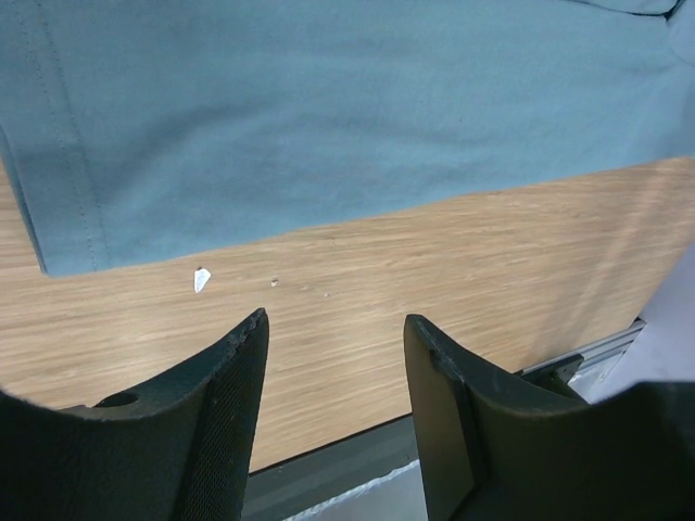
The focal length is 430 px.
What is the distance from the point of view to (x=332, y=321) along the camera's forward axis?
319mm

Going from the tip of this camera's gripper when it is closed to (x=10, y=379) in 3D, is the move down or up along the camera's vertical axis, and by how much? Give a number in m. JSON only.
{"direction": "down", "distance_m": 0.041}

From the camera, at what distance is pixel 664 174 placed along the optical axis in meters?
0.470

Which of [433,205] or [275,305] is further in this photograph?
[433,205]

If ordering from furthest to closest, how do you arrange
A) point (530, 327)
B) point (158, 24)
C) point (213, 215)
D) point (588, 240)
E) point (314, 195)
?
point (530, 327), point (588, 240), point (314, 195), point (213, 215), point (158, 24)

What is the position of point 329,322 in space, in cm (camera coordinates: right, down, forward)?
(-1.4, 4.5, 31.7)

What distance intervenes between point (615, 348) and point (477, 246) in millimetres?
589

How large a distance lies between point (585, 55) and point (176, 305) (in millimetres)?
312

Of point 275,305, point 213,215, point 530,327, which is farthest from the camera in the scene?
point 530,327

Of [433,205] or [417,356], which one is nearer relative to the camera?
[417,356]

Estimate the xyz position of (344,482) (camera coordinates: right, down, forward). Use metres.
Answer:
(-0.004, 0.250, 0.483)

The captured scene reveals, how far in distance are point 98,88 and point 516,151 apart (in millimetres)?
263

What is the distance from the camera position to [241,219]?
0.220 metres

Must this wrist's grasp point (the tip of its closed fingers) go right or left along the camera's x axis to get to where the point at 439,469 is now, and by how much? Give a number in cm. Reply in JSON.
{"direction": "right", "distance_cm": 2.4}

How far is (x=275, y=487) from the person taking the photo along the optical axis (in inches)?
16.30

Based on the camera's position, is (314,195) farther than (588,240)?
No

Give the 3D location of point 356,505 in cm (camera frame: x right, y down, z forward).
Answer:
(1.0, 31.1, 54.2)

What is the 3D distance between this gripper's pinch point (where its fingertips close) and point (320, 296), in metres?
0.149

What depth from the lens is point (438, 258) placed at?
342 mm

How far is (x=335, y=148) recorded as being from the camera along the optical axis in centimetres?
23.4

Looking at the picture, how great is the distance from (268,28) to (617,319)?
28.17 inches

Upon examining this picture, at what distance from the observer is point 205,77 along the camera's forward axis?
7.13 inches

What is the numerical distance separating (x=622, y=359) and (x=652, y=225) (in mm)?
408

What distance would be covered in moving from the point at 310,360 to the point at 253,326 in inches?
8.55

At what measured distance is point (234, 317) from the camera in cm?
26.7

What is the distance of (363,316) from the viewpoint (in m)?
0.334

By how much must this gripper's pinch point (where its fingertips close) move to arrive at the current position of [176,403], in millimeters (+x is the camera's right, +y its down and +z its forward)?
(-25, 5, -81)
